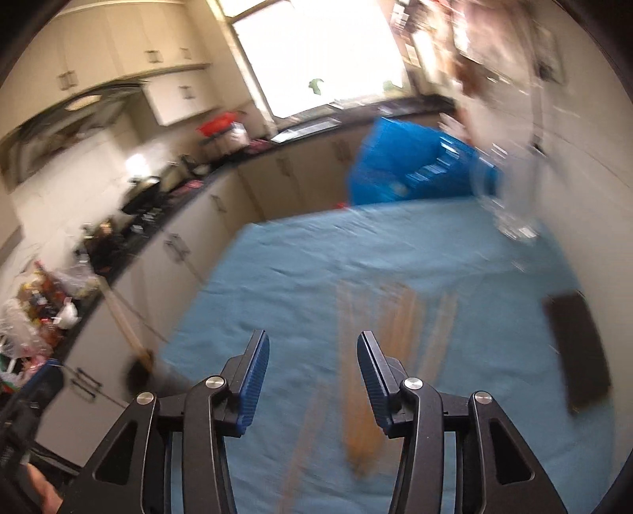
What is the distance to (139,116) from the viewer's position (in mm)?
1092

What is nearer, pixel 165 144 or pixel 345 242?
pixel 345 242

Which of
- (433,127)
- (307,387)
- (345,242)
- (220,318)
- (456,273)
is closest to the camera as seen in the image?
(307,387)

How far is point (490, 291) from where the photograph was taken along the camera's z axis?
26.5 cm

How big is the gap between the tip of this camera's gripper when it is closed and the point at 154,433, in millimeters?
94

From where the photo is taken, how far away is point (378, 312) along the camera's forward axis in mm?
312

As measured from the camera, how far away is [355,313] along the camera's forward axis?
32.4 cm

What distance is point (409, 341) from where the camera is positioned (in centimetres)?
26.5

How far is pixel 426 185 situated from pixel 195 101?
6.079ft

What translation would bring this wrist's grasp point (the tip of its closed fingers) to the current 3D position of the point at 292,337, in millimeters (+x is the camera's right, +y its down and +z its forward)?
(-28, 52, 200)

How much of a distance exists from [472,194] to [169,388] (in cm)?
69.0

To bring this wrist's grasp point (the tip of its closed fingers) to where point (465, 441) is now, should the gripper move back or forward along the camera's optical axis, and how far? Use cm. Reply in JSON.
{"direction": "back", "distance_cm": 7.4}

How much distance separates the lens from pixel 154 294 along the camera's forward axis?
36.75 inches

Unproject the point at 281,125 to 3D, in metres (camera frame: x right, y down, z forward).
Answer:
(-0.264, -1.256, 1.776)

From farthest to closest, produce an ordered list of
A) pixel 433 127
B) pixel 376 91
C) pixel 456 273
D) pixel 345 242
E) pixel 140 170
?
pixel 376 91 > pixel 140 170 > pixel 433 127 > pixel 345 242 > pixel 456 273

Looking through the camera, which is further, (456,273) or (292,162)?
(292,162)

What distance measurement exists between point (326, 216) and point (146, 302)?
87.7cm

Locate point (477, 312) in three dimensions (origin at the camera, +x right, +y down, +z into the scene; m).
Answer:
(0.210, 0.050, 0.253)

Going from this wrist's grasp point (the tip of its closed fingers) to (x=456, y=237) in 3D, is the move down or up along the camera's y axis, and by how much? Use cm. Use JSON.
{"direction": "up", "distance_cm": 9.7}

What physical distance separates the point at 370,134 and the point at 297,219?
94.8 cm

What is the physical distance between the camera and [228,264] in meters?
0.535

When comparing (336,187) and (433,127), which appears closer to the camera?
(433,127)

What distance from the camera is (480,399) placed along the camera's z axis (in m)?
0.062

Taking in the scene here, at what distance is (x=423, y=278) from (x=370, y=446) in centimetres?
23.7

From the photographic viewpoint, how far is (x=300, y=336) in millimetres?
326

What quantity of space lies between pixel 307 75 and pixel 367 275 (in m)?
1.933

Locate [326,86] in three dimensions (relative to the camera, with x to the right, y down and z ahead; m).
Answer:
(0.102, -1.287, 1.308)
